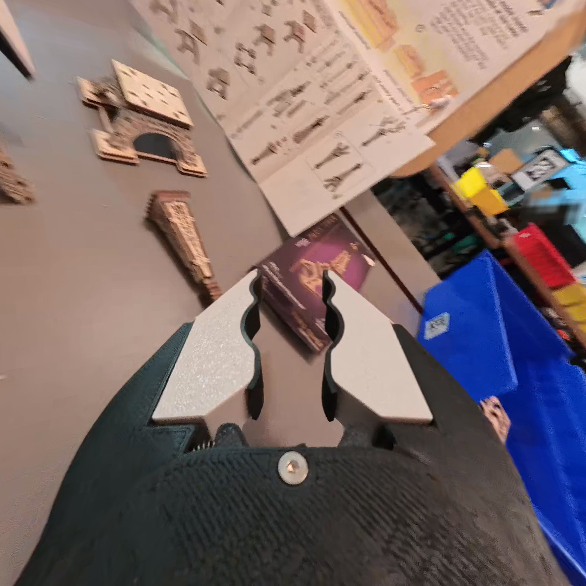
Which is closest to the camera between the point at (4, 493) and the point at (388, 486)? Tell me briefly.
Should be the point at (388, 486).

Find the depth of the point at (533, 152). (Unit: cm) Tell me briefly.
Roughly 448 centimetres.

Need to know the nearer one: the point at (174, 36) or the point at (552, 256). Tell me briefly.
the point at (174, 36)

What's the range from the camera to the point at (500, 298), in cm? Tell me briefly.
Approximately 39 centimetres.

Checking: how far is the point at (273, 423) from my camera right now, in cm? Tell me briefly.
The depth is 17 centimetres.

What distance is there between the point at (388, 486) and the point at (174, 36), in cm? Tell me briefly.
Around 45 centimetres, point to point.

